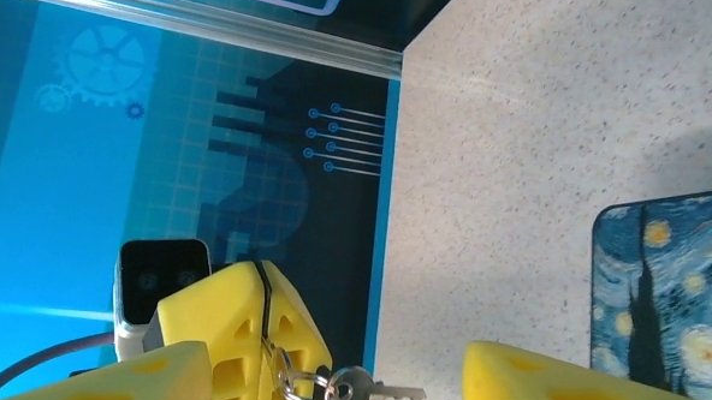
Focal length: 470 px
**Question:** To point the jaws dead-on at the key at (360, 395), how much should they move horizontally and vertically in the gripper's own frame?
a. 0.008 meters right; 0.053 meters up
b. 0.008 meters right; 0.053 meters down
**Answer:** b

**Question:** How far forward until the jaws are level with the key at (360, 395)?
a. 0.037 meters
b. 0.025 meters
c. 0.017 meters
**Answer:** a

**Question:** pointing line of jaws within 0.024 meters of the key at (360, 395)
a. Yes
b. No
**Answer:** b

